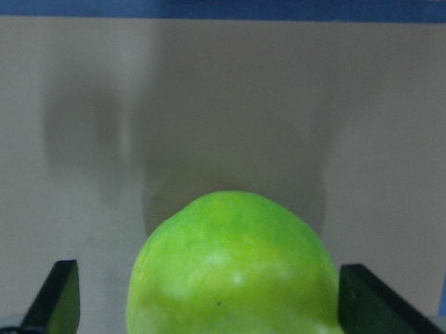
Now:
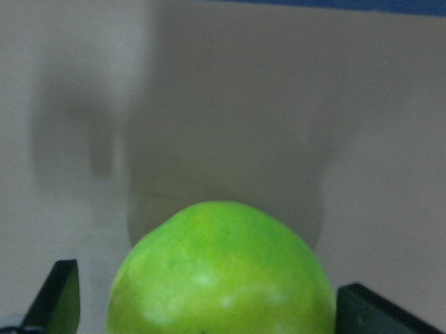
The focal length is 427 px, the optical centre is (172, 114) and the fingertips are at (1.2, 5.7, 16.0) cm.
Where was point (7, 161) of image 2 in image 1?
[15, 171]
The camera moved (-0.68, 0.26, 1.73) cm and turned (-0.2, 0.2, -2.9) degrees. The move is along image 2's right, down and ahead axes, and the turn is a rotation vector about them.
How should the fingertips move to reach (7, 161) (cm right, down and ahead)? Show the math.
Same point in image 1: (15, 171)
Lens distortion: small
Without the rotation = (15, 171) rotated by (0.2, -0.2, 2.9) degrees = (11, 161)
Shift in x = 11 − 7 = 4 px, too small to triangulate
Estimated depth ≈ 17.2 cm
Right of the camera = (x − centre x) × depth / focal length = (7 − 172) × 17.2 / 427 = -6.6 cm
Down from the camera = (y − centre y) × depth / focal length = (161 − 114) × 17.2 / 427 = 1.9 cm
From the fingertips = (right, down, depth) − fingertips = (-6.6, 1.9, 17.2) − (1.2, 5.7, 16.0) = (-7.8, -3.8, 1.2) cm
Would the fingertips close on that exact spot? no
